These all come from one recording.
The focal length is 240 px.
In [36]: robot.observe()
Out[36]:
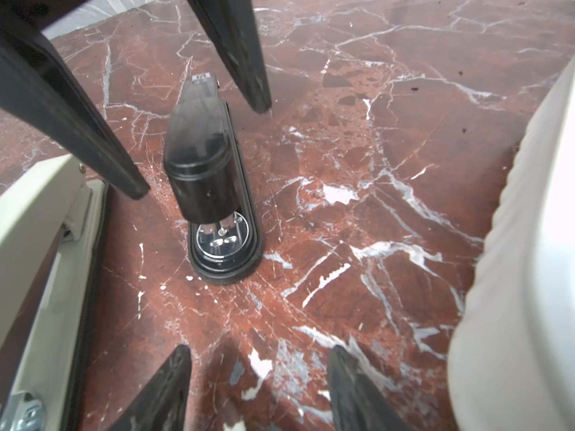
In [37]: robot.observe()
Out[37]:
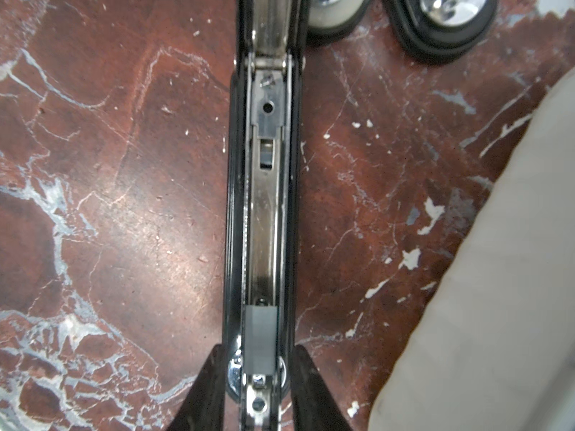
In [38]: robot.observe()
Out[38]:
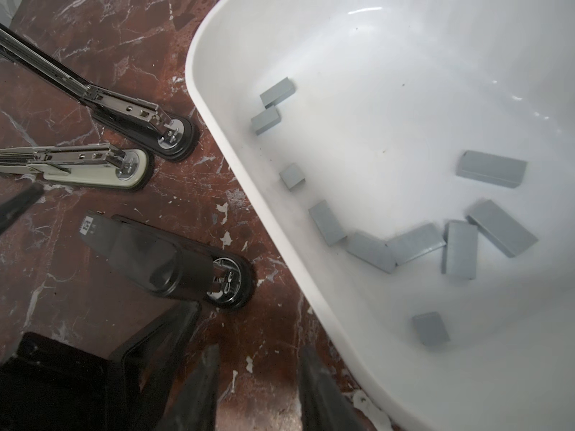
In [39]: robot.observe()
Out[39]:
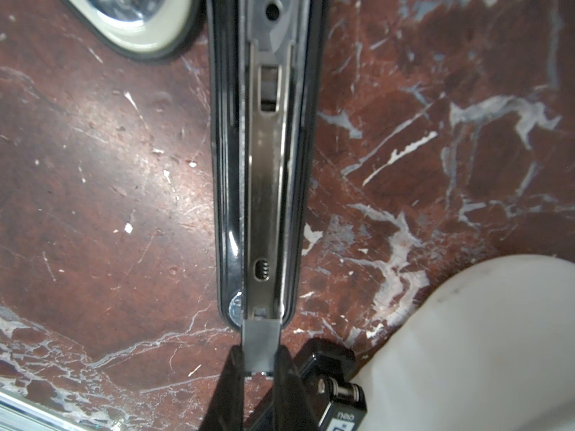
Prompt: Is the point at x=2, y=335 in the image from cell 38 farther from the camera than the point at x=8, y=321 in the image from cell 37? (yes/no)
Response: yes

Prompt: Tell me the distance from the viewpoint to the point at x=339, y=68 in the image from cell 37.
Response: approx. 117 millimetres

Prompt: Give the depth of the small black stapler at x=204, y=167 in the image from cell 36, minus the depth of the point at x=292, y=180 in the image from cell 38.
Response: -96 millimetres

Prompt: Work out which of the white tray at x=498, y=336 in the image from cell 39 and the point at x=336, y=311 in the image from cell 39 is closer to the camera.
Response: the white tray at x=498, y=336 in the image from cell 39

